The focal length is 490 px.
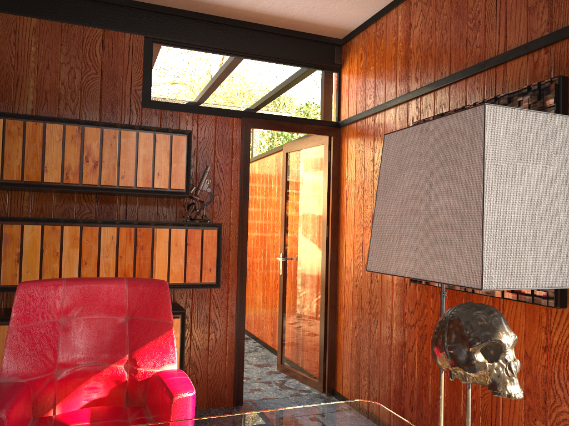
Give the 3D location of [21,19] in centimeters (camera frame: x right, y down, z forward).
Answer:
(-152, -113, 285)

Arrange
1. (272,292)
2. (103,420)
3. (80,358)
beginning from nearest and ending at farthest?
(103,420) → (80,358) → (272,292)

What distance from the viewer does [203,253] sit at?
2.89 m

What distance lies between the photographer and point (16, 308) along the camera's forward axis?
1.75 metres

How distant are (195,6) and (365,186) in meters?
1.58

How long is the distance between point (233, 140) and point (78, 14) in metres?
1.19

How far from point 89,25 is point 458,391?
2.90 metres

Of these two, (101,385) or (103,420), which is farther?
(101,385)

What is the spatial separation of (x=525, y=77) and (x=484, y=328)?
1571mm

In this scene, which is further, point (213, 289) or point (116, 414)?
point (213, 289)

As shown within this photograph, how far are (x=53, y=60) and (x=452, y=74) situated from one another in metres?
2.26

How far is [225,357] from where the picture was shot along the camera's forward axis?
10.7 ft

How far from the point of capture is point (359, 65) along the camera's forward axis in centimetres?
337

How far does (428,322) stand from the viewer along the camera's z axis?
2586 mm

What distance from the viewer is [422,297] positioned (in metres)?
2.63

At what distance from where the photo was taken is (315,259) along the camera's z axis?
147 inches

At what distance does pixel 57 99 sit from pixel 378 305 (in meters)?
2.29

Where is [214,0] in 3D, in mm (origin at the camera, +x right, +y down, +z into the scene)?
(-430, -1312, 3041)

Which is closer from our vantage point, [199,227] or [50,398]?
[50,398]

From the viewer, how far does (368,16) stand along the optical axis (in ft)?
10.5

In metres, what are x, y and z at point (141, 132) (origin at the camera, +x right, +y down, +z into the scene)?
(-0.81, -0.45, 2.78)

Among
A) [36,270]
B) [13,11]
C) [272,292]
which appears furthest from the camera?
[272,292]

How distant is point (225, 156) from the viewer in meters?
3.28
